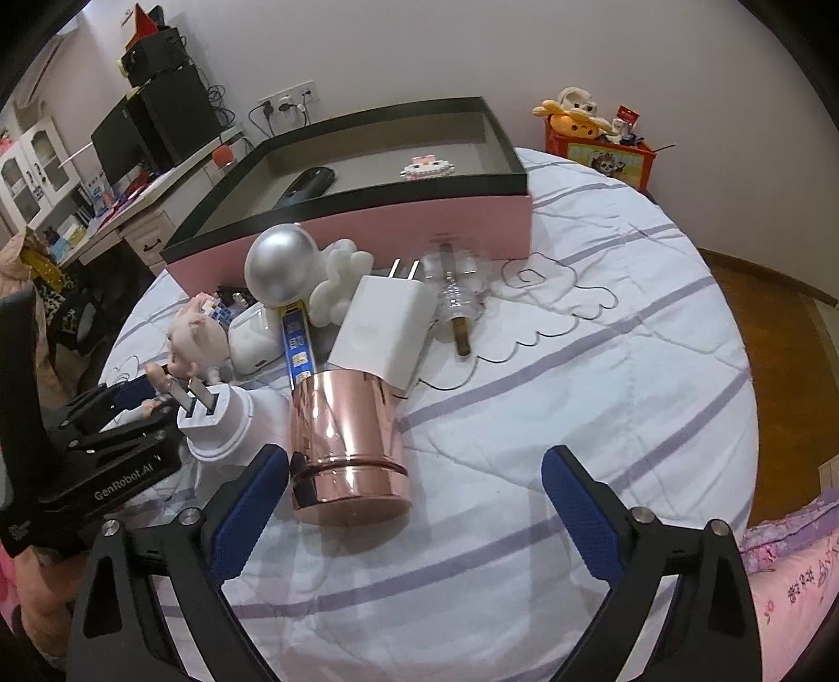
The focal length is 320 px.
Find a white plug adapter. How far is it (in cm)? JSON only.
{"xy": [388, 320], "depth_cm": 14.6}
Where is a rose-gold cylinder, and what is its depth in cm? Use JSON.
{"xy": [347, 470], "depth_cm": 10.1}
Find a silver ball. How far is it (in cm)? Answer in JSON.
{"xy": [281, 261], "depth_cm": 15.2}
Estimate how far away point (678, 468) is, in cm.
10.4
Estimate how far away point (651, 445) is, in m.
0.114
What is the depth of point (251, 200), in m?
0.309
